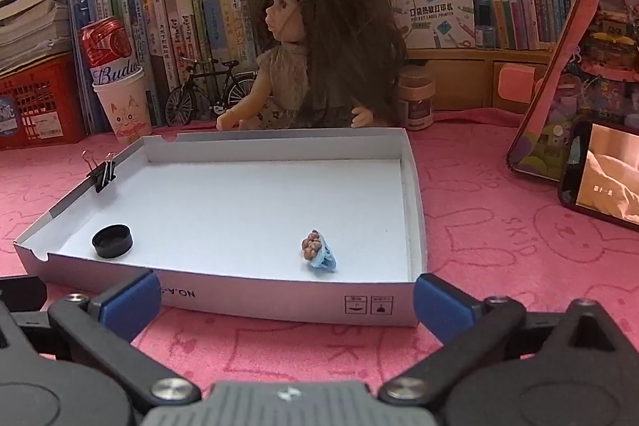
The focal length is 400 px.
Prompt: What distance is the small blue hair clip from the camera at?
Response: 10.8 in

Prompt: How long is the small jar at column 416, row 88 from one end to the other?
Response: 3.1 in

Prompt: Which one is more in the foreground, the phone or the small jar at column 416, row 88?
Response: The phone

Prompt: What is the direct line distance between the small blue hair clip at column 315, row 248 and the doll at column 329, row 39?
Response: 9.1 in

